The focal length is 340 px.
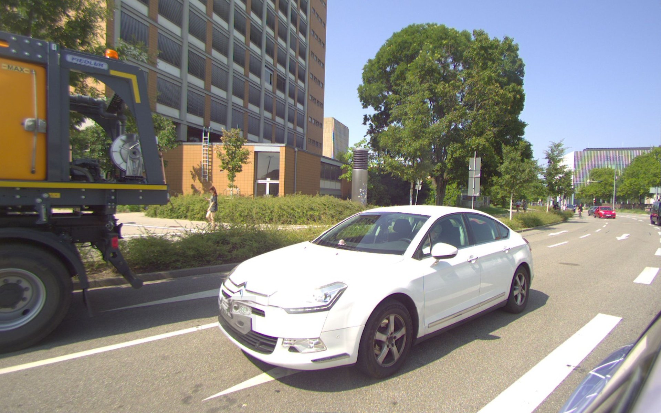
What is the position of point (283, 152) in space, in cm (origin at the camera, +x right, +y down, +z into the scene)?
(-317, -354, 2523)

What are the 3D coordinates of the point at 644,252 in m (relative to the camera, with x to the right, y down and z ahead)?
(10.21, 1.54, 10.94)

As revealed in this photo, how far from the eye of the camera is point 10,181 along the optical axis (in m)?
3.35

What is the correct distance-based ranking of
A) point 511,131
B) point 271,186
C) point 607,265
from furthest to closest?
point 511,131
point 271,186
point 607,265

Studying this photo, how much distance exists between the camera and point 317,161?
30.2m

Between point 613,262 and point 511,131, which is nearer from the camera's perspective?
point 613,262

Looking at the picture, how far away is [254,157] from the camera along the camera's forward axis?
26.0 m

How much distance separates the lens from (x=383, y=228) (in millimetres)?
5119

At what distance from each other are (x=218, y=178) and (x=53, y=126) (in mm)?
21750

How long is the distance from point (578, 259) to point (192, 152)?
25492 millimetres

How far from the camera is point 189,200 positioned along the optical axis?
18.8m

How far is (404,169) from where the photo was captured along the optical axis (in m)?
13.3

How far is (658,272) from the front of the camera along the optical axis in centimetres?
763

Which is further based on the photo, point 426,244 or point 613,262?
point 613,262

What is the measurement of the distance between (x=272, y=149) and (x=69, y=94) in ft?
67.4

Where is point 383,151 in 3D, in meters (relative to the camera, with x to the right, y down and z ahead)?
(2.21, -1.89, 13.12)

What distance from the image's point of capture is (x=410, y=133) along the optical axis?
13.6 m

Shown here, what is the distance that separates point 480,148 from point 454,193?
41.0 metres

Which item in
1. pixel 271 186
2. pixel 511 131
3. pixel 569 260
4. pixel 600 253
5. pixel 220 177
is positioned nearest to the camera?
pixel 569 260

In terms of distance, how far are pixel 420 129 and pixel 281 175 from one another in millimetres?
13612

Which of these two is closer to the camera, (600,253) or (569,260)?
(569,260)

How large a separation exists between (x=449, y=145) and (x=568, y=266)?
84.6 feet

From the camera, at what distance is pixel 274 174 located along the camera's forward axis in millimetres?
29412
